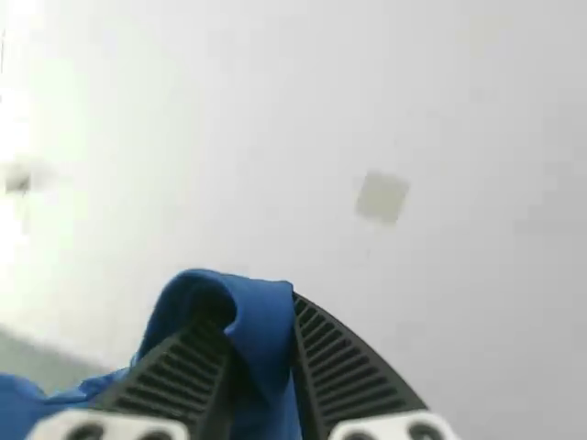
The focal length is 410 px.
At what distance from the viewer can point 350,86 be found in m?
0.541

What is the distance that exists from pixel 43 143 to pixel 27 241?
0.596 ft

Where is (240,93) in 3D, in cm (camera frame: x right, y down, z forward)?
(-8.7, -17.8, 57.8)

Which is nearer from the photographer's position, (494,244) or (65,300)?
(494,244)

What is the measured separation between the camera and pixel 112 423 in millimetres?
71

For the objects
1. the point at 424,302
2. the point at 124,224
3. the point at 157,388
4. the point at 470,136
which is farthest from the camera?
the point at 124,224

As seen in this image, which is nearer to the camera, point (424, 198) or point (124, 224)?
point (424, 198)

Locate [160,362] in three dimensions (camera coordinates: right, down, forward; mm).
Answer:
(-31, 31, 91)

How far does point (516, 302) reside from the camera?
55.1 centimetres

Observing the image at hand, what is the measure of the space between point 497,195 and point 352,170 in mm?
187

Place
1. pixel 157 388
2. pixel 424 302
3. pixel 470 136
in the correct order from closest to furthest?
pixel 157 388 < pixel 470 136 < pixel 424 302

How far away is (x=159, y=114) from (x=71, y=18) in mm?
189

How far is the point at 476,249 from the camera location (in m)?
0.549

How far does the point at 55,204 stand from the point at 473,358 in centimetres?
69.2

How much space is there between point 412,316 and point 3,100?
0.723 meters

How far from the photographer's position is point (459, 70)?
506mm

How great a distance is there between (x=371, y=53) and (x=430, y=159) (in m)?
0.155

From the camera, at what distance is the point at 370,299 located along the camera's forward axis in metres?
0.597

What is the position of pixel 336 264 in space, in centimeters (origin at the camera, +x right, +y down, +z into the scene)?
(4.8, 6.4, 59.8)

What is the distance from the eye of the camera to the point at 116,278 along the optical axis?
0.695 meters

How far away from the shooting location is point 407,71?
0.520 m

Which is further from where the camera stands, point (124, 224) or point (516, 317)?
point (124, 224)

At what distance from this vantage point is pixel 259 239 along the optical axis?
2.025 ft
